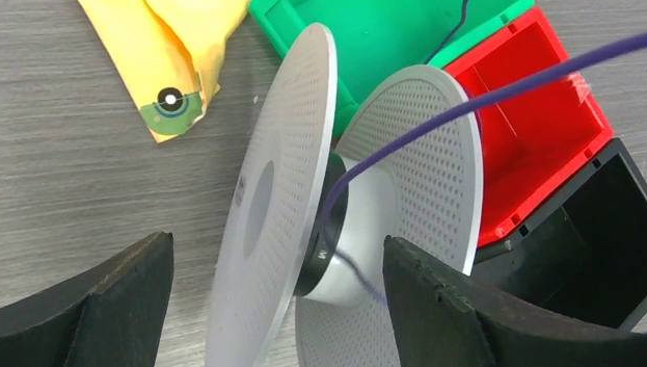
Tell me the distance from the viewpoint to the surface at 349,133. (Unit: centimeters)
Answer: Its depth is about 31.4cm.
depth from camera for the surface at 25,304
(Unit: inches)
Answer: About 3.2in from the camera.
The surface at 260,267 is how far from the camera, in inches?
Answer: About 7.4in from the camera.
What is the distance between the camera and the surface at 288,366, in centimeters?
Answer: The surface at 288,366 sits about 33.4cm away.
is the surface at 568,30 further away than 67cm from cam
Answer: Nope.
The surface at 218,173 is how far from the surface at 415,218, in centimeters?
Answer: Around 18.0cm.
